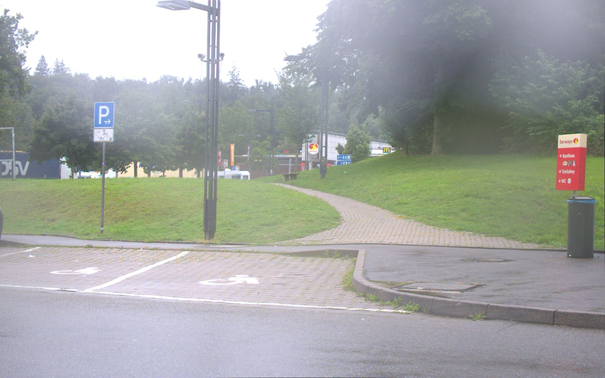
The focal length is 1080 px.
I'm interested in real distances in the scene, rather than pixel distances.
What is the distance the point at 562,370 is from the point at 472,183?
22996 mm

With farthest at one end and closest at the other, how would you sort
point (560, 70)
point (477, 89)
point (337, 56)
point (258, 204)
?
point (477, 89) > point (337, 56) > point (560, 70) > point (258, 204)

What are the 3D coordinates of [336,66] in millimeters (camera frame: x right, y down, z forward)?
(1498, -4856, 44616)

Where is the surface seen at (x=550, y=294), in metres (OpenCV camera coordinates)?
(2.91, 1.27, 12.55)

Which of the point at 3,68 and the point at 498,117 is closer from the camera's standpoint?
the point at 498,117

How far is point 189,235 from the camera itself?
2446cm

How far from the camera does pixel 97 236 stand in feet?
81.9

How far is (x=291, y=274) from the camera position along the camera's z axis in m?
16.8

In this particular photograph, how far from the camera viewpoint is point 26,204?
101 feet

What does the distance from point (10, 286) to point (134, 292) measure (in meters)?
2.03

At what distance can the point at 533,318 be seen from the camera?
10887 mm

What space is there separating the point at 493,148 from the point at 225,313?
126 ft

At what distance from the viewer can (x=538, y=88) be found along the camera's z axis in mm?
40551

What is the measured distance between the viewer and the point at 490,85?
46.5 metres

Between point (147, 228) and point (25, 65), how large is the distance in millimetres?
29986

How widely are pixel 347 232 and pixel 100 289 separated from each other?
9310 mm

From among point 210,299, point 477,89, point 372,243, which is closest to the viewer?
point 210,299

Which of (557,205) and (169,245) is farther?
(557,205)

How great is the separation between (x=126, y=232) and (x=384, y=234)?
6.29 meters

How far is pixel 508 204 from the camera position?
27883mm

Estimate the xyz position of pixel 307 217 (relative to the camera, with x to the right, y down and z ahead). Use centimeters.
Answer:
(17, 76, 2547)

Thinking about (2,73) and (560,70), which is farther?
(2,73)

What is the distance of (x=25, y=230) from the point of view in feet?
88.8
